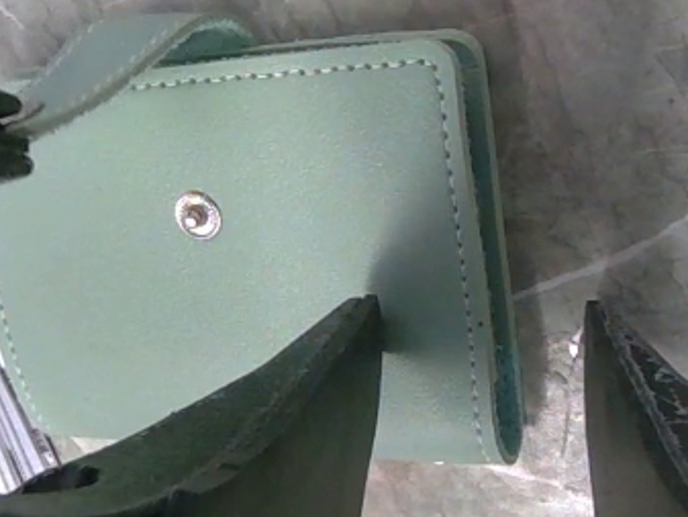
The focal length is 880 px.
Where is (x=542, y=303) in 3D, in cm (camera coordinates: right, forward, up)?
(3.6, 15.5, -0.8)

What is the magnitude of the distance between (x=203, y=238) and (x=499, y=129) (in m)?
0.056

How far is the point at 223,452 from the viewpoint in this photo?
0.286 feet

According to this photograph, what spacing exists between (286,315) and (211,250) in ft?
0.058

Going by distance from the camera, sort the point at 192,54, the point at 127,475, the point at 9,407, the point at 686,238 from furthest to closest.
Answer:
the point at 9,407, the point at 192,54, the point at 686,238, the point at 127,475

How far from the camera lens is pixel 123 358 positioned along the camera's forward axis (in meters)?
0.182

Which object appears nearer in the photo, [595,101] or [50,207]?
[595,101]

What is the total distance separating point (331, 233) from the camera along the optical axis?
0.153 m

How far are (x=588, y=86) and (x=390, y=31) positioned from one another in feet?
0.119

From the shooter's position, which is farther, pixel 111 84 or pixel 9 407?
pixel 9 407

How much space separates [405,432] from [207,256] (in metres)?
0.047

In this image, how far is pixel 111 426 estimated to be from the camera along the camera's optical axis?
0.189 meters

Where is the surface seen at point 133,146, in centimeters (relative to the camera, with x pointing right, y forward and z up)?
(-3.6, 16.3, 2.0)

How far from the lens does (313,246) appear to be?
0.155 m

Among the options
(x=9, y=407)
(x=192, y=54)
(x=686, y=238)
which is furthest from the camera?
(x=9, y=407)

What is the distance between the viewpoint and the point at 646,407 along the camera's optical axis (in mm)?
92

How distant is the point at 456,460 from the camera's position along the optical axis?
16.0cm

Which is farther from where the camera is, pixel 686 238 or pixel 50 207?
pixel 50 207

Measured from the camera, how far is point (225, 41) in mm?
163

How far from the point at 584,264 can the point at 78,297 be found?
3.81 inches

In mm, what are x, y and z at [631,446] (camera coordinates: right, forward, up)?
(29, 86, -19)

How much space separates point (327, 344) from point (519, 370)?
0.174ft

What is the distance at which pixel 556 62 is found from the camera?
5.52 inches
